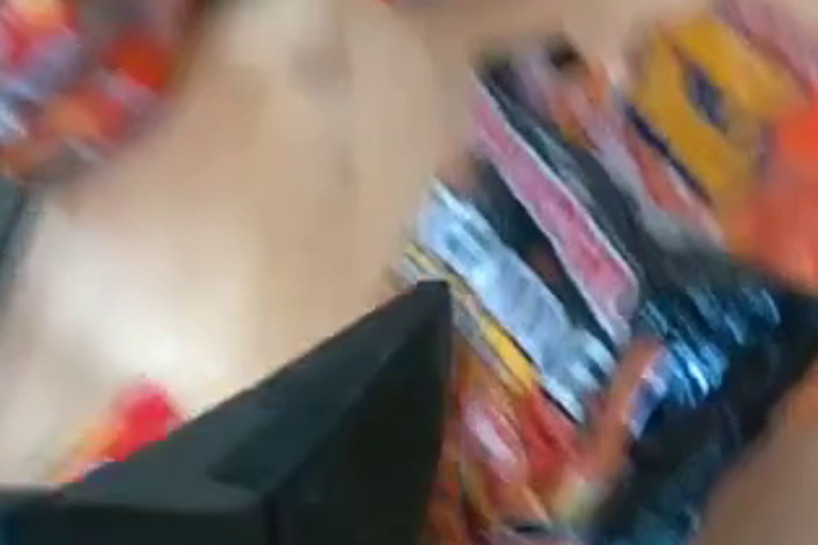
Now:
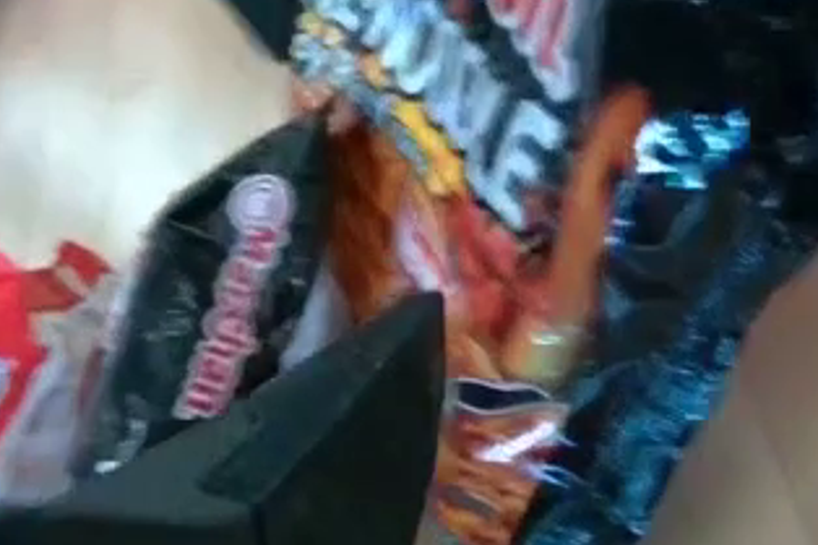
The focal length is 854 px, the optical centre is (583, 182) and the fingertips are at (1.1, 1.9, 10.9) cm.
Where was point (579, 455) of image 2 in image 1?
out of view
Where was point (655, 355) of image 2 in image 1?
[651, 509]
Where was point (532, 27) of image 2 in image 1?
[594, 289]
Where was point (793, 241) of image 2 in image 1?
[743, 442]
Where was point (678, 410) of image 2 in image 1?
out of view
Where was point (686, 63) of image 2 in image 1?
[685, 325]
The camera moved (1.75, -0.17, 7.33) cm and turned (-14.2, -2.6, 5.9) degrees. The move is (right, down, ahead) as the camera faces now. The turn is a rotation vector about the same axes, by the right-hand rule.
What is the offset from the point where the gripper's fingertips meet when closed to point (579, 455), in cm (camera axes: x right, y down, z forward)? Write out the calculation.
In image 1: out of view, so can't triangulate
Depth by eye ≈ 11.7 cm
Right of the camera = (x − centre x) × depth ÷ focal length = (579 − 583) × 11.7 ÷ 854 = -0.1 cm
Down from the camera = (y − centre y) × depth ÷ focal length = (455 − 182) × 11.7 ÷ 854 = 3.7 cm
Offset = (right, down, depth) − fingertips = (-0.1, 3.7, 11.7) − (1.1, 1.9, 10.9) = (-1.2, 1.8, 0.8) cm
Between the fingers? no
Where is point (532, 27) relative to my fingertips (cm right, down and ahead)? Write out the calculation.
In image 1: (594, 289)
Lens distortion: small
Corrected for the turn = (594, 289) rotated by (14.2, 2.6, -5.9) degrees = (633, 73)
Shift in x = 633 − 532 = 101 px
Pixels from centre = 633 − 583 = 50 px
Depth = (focal length × move right − pixels from centre × move ahead) ÷ shift = (854 × 1.75 − 50 × 7.33) ÷ 101 = (1494.5 − 366.5) ÷ 101 = 1128 ÷ 101 = 11.2 cm
Right of the camera = (x − centre x) × depth ÷ focal length = (532 − 583) × 11.2 ÷ 854 = -0.7 cm
Down from the camera = (y − centre y) × depth ÷ focal length = (27 − 182) × 11.2 ÷ 854 = -2.0 cm
Offset = (right, down, depth) − fingertips = (-0.7, -2.0, 11.2) − (1.1, 1.9, 10.9) = (-1.8, -3.9, 0.3) cm
Between the fingers? no
